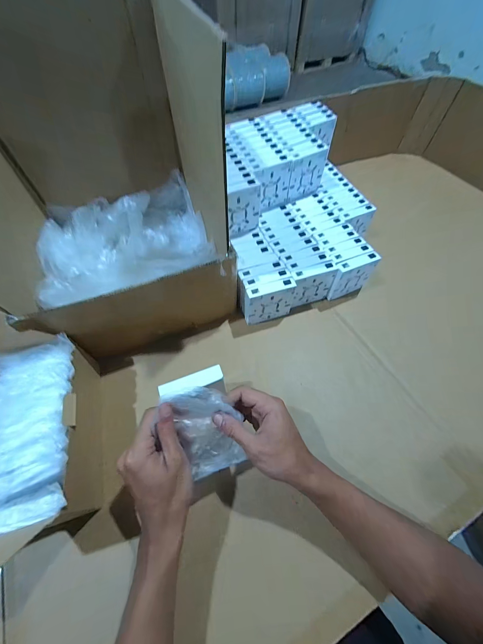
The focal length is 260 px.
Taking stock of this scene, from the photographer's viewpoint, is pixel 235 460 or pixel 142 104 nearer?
pixel 235 460

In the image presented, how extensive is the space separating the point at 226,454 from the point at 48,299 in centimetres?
33.1

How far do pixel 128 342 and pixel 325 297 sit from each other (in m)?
0.38

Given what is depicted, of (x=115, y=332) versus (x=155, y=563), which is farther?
(x=115, y=332)

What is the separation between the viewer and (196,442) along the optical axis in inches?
12.30

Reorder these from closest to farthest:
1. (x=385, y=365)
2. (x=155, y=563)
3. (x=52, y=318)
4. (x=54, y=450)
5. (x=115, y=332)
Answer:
(x=155, y=563)
(x=54, y=450)
(x=52, y=318)
(x=115, y=332)
(x=385, y=365)

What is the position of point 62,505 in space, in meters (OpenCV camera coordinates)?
(-0.184, 0.189, 0.266)

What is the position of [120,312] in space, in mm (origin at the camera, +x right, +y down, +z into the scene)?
(-185, -15, 397)

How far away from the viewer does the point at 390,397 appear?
1.389 ft

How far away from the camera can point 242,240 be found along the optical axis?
495 millimetres

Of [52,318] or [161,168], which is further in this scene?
[161,168]

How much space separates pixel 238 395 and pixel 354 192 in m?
0.52

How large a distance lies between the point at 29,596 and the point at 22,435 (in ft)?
0.59

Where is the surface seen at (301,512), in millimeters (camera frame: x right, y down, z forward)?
(78, 250, 341)

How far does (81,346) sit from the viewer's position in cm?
38.7

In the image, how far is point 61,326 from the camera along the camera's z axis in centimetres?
35.0

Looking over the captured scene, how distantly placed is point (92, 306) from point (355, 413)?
0.43 metres

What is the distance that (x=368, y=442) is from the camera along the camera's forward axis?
397 millimetres

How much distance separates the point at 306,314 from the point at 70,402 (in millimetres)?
406

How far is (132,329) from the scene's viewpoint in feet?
1.40

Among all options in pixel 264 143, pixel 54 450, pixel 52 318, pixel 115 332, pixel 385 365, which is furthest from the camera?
pixel 264 143

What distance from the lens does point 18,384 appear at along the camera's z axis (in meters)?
0.33

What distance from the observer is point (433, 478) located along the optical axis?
36.7 cm
